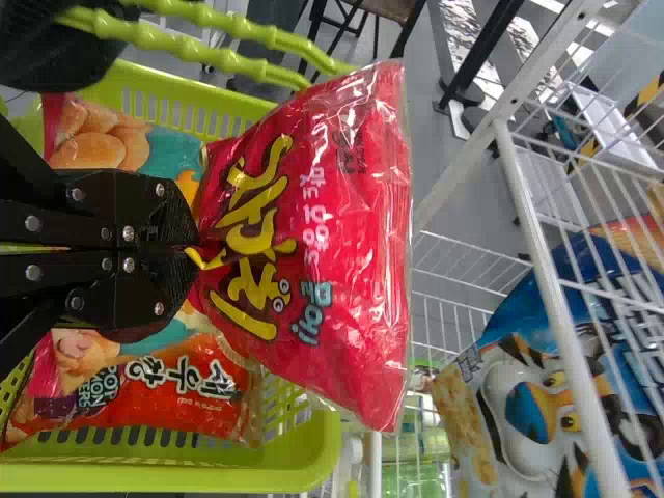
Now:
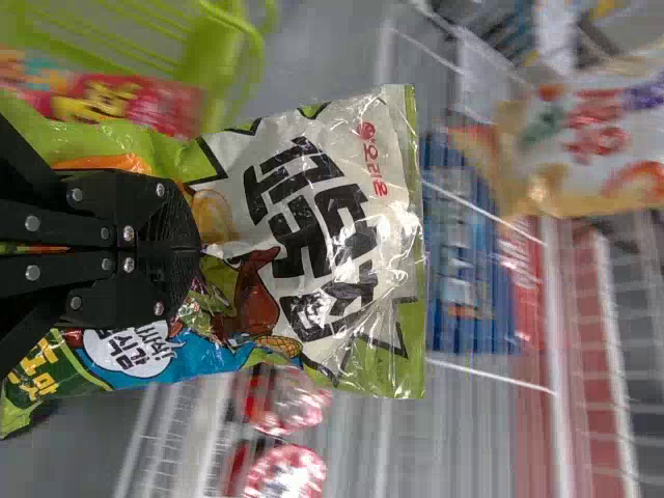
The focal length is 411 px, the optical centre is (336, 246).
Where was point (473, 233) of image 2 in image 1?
out of view
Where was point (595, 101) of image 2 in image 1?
out of view
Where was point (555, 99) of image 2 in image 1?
out of view
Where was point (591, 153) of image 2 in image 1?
out of view
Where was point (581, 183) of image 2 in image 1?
out of view
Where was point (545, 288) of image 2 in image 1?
out of view
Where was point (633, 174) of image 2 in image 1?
out of view
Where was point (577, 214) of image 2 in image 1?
out of view
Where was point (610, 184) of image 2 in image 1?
out of view
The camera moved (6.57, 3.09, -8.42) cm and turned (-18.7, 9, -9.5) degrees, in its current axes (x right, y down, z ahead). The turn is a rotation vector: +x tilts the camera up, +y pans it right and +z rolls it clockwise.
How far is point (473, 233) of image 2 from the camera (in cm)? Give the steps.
In image 1: out of view, so can't triangulate
Depth by eye ≈ 45.6 cm
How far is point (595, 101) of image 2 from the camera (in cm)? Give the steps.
In image 1: out of view, so can't triangulate
Depth by eye ≈ 38.6 cm
